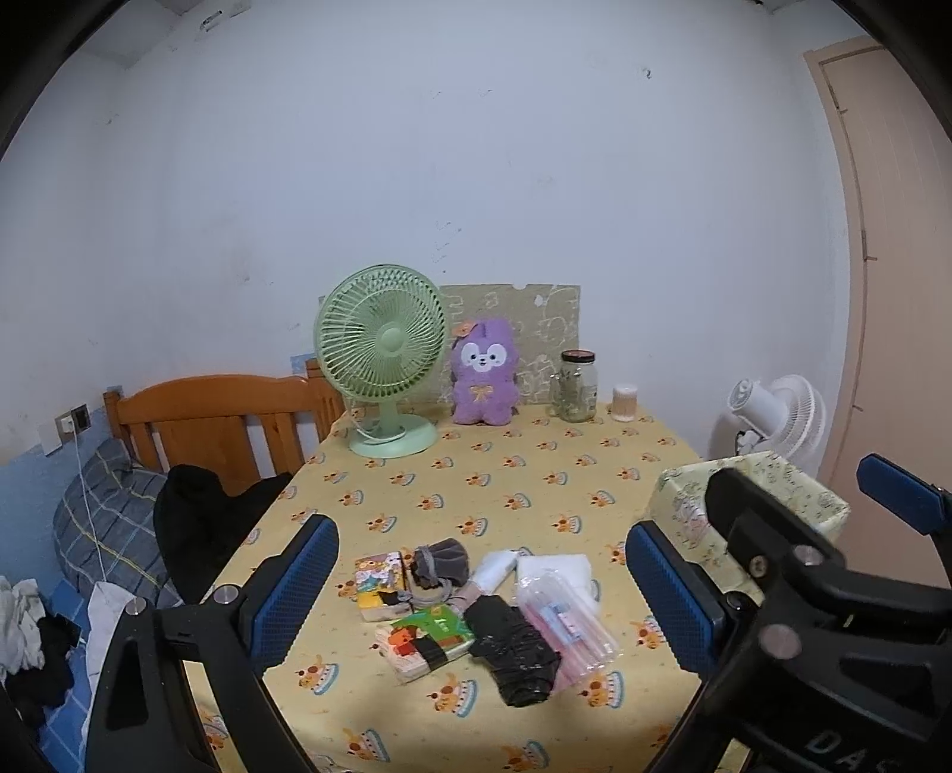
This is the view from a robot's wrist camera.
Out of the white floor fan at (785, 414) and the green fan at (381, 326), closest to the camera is the green fan.
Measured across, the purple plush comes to 12.8 centimetres.
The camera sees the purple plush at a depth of 74.2 centimetres.
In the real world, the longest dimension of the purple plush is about 22.4 centimetres.
